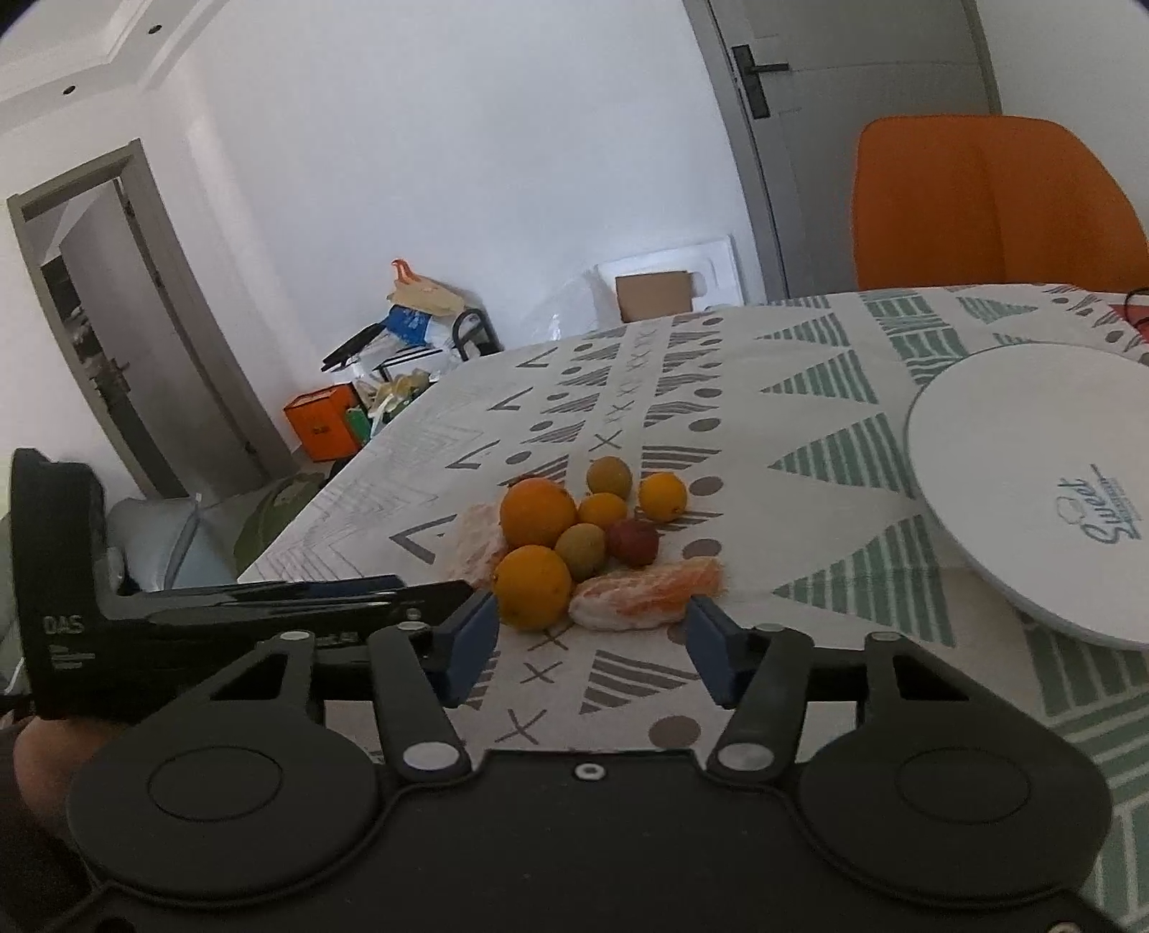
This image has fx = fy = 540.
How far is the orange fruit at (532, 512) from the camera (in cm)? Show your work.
Real size ≈ 3.9 cm
Endpoints: (499, 513), (576, 512)
Size in the image = √((576 − 499)² + (513 − 512)²) = 77 px
Distance from the camera = focal length × real size / size in the image = 540 × 3.9 / 77 = 27.4 cm
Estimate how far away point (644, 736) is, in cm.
18.0
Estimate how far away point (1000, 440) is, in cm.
21.2
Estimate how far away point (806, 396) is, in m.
0.318
